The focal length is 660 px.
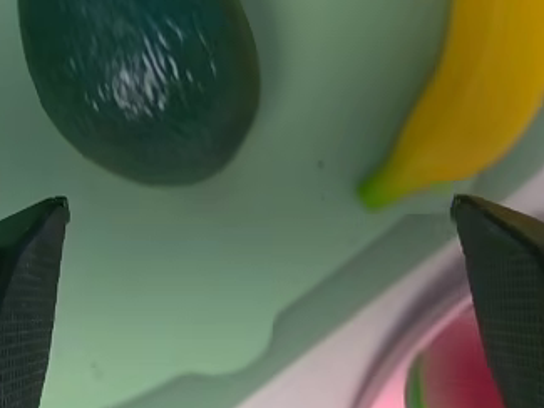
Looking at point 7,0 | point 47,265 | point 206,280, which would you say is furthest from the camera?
point 206,280

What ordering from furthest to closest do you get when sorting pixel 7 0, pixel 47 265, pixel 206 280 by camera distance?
pixel 206 280 → pixel 7 0 → pixel 47 265

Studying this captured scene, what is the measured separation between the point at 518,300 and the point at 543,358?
0.011 metres

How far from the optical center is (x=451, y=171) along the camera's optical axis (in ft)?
0.740

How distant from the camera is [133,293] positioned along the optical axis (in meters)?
0.218

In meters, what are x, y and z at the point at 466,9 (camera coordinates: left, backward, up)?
(-0.065, -0.225, 0.065)

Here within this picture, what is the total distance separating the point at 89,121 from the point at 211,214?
72 millimetres

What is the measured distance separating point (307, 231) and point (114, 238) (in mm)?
68

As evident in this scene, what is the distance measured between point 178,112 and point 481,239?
74 millimetres

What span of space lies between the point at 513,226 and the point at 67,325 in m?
0.151

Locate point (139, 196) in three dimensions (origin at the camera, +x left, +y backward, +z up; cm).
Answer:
(4.3, -21.0, 0.2)

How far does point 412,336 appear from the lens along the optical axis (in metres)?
0.262

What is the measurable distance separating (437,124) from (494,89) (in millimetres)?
21

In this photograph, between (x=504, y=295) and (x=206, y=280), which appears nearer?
(x=504, y=295)

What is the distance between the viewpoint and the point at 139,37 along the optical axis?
149 millimetres

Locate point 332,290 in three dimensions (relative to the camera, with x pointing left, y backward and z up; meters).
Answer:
(-0.021, -0.245, -0.031)

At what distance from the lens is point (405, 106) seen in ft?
0.776

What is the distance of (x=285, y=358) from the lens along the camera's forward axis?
0.246 m

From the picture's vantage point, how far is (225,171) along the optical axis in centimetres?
21.8

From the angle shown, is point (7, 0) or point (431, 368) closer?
point (7, 0)

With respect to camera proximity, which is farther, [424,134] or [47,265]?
[424,134]

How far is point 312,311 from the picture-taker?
0.245m

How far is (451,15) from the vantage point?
0.232 m
